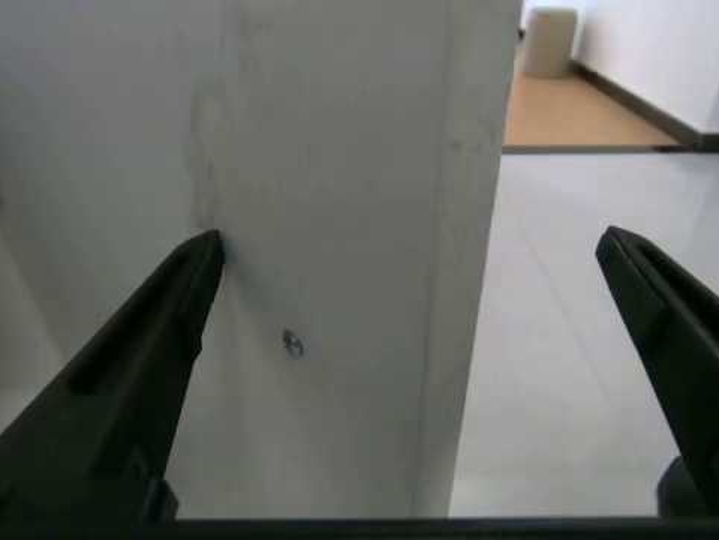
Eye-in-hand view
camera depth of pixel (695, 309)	0.091 metres.
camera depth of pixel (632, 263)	0.105 metres.
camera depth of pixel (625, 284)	0.108 metres.
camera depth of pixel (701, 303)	0.091 metres.
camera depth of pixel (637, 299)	0.102 metres.
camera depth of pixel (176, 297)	0.100 metres.
